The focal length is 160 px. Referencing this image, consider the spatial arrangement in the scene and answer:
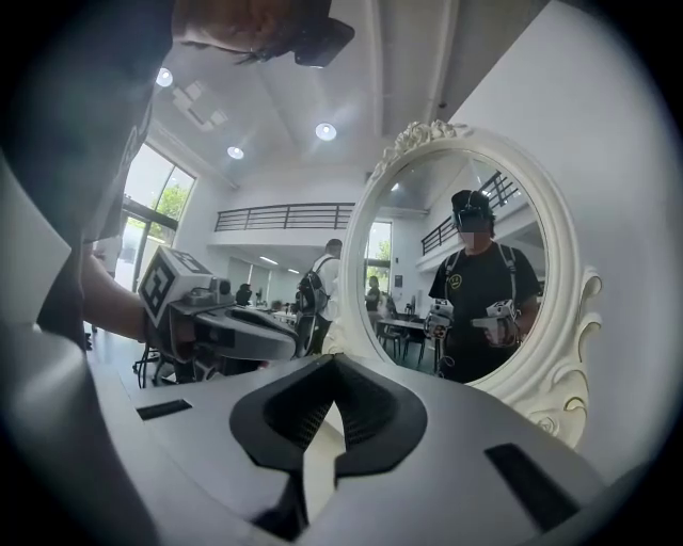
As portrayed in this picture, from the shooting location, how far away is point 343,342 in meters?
0.462

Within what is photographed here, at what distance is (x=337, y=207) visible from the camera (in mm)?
4188

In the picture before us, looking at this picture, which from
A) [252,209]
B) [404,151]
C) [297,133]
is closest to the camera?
[404,151]

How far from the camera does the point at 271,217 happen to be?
433.2 cm

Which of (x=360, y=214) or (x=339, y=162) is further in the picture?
(x=339, y=162)

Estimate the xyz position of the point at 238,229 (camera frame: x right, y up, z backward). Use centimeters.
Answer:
(-312.5, 126.4, -437.1)

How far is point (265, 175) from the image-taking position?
457.9 cm

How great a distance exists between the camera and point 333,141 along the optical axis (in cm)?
374.5

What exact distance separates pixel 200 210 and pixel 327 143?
427.9 cm

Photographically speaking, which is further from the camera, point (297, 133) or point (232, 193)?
point (232, 193)

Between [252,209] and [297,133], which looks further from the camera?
[252,209]

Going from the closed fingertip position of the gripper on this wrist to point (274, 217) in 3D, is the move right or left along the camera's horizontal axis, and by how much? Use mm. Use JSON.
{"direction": "left", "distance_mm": 1898}

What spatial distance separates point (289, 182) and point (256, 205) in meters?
1.222

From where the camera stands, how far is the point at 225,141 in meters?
3.342

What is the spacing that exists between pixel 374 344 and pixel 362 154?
5122 mm

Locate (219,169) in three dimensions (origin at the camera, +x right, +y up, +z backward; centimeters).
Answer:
(-401.2, 337.1, -404.9)

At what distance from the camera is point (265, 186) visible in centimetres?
451.1

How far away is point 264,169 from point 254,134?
45.89 inches

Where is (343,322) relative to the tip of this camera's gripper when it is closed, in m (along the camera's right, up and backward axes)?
(0.012, -0.100, -0.364)

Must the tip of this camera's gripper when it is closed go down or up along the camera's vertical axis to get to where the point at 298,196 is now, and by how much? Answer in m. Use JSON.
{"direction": "up", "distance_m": 2.201}

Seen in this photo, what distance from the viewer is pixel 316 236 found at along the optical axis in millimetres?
4116

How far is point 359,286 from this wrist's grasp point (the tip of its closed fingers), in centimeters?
39.1

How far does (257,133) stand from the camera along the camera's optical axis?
337.8 cm

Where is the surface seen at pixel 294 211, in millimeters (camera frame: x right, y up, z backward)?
(-1325, 1672, -4290)

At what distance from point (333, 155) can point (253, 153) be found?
8.013ft

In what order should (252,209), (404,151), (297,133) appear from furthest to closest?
(252,209) > (297,133) > (404,151)

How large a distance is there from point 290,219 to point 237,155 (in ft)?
8.709
